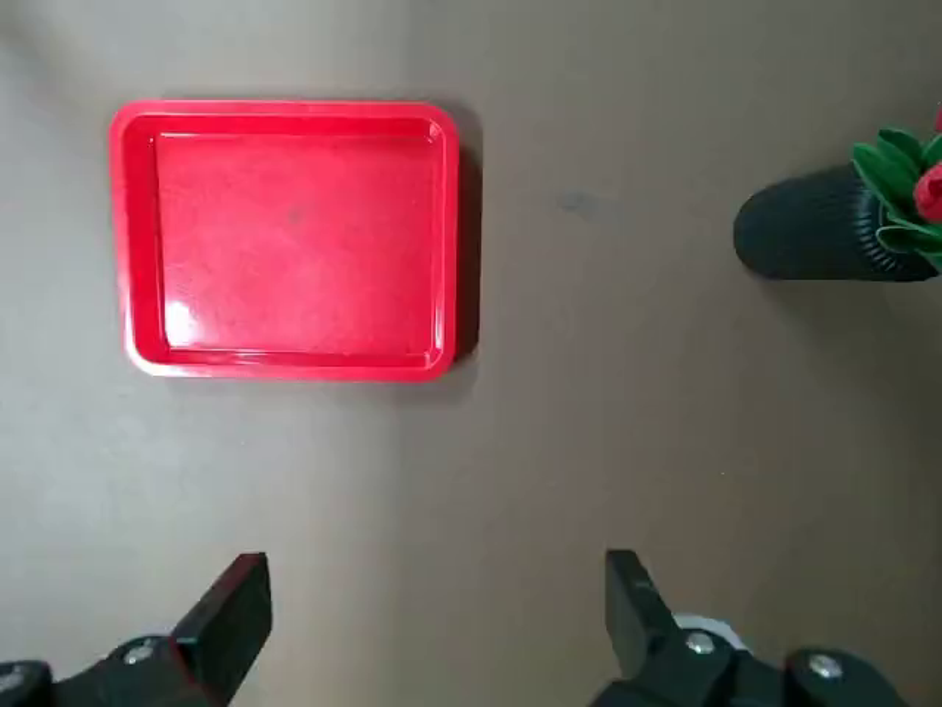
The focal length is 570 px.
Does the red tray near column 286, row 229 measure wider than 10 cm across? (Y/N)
Y
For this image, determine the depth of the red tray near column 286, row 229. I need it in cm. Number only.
57.4
